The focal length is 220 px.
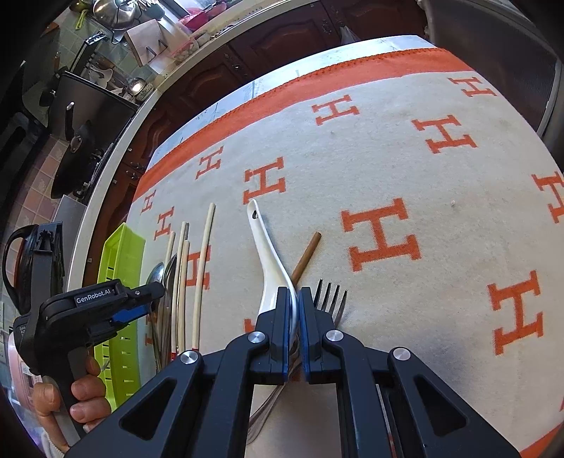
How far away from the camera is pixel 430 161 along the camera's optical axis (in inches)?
5.24

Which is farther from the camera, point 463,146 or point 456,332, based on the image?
point 463,146

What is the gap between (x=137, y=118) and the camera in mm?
513

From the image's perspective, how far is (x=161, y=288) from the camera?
0.675 ft

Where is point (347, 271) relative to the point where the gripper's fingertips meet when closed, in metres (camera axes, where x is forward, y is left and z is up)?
(0.008, -0.035, 0.017)

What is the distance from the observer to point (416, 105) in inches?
6.05

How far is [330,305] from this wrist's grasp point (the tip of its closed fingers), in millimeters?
25

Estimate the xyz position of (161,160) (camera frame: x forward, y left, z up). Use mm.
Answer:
(381, 281, 174)

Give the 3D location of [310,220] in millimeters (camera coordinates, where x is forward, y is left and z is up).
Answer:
(164, -14, 16)

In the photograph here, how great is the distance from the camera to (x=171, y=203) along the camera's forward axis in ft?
0.922

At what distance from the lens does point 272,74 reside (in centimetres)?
31.5

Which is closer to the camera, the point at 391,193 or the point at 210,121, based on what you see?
the point at 391,193

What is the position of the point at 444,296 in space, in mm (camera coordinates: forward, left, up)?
(103, -91, -33)

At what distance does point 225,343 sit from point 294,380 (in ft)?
0.220

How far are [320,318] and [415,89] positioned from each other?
0.786 ft

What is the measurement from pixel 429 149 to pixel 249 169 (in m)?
0.176

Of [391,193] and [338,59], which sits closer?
[391,193]

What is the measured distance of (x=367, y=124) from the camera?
171 millimetres

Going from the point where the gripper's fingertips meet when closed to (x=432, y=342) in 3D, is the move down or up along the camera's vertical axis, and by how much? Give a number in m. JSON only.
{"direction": "down", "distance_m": 0.023}

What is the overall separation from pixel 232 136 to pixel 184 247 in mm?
163

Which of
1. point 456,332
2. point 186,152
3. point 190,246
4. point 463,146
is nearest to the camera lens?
point 456,332

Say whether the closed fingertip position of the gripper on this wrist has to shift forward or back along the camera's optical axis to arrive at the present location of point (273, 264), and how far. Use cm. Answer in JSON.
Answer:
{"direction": "forward", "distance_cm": 2.3}

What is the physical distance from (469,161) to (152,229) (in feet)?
1.307

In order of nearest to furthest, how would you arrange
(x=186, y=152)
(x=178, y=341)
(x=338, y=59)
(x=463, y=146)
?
(x=463, y=146), (x=178, y=341), (x=338, y=59), (x=186, y=152)

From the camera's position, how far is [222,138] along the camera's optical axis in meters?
0.277

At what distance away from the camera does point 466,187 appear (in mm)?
114

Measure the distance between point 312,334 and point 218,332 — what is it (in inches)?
4.68
